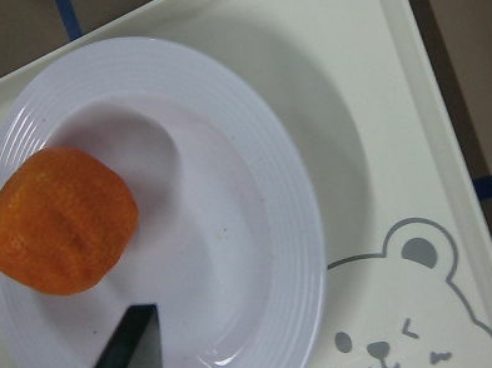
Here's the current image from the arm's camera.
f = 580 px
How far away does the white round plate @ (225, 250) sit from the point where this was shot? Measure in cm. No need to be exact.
32 centimetres
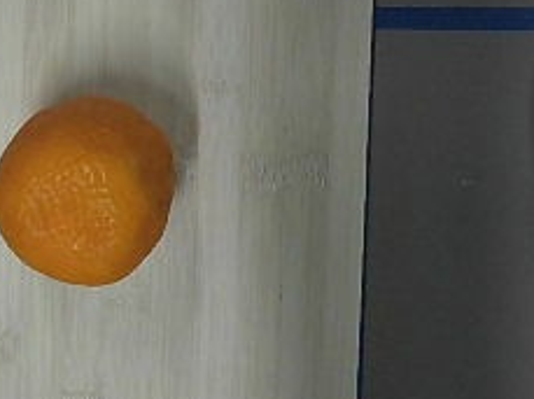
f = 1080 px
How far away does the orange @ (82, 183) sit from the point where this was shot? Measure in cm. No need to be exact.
41 centimetres
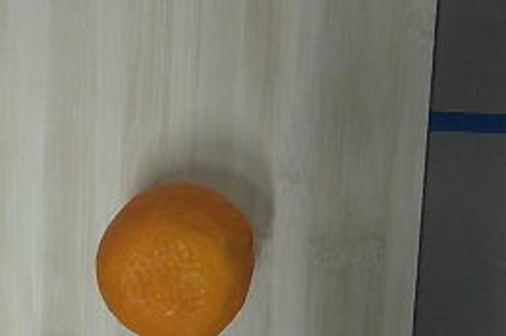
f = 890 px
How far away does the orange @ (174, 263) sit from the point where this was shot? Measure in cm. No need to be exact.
38 centimetres
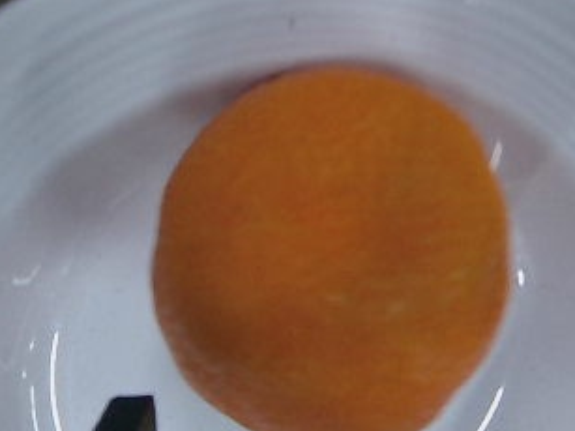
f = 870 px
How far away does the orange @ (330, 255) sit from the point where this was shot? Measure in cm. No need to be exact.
17 centimetres
